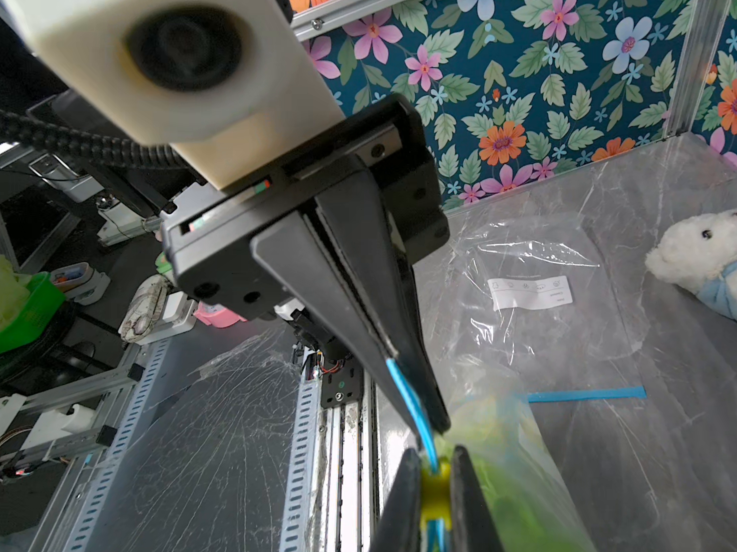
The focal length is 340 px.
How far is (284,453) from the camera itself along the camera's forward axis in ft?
1.83

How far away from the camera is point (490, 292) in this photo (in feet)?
1.89

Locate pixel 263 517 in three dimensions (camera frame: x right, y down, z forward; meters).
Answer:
(-0.145, 0.323, 0.513)

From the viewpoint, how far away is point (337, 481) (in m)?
0.49

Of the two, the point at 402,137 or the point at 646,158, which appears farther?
the point at 646,158

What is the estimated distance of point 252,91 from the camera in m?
0.08

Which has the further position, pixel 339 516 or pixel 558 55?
pixel 558 55

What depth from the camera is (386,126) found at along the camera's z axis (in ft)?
0.45

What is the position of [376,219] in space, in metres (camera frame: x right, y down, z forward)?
(0.004, -0.018, 0.116)

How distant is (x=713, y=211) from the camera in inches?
18.79

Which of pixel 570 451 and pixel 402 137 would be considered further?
pixel 570 451

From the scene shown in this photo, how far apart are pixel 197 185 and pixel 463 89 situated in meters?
0.63

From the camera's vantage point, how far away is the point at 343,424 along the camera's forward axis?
21.38 inches

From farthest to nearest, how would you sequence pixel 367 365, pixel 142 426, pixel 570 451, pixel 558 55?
pixel 142 426, pixel 558 55, pixel 570 451, pixel 367 365

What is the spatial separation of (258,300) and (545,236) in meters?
0.60

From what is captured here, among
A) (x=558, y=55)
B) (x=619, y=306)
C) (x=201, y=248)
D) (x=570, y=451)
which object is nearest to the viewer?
(x=201, y=248)

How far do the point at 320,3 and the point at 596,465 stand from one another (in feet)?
2.37

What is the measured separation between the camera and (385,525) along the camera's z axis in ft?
0.23

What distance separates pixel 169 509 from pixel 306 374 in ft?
0.89

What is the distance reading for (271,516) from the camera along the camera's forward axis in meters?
0.51

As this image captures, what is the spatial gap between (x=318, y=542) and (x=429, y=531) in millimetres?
479

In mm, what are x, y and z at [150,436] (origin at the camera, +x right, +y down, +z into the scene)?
(-394, 279, 702)

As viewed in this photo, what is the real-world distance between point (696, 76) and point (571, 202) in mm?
314
